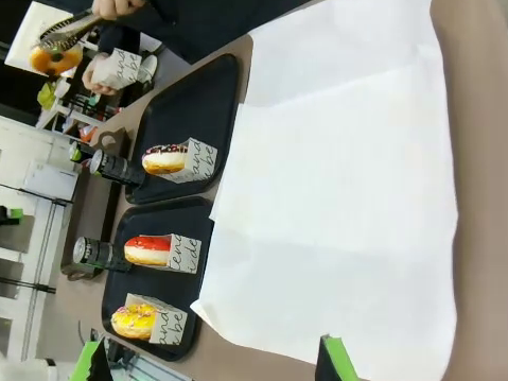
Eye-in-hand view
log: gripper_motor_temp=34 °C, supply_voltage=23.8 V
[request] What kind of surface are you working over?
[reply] I am over a tan tabletop partly covered by a large white sheet.
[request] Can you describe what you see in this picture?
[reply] I see a table with a big white sheet and dark trays holding donuts in printed paper sleeves, while someone uses tongs to hold another donut.
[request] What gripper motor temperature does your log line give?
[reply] 34 °C
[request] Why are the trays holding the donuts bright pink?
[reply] The trays aren't pink; they are black.
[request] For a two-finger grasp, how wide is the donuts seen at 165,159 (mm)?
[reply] I'd put it at 42 millimeters.
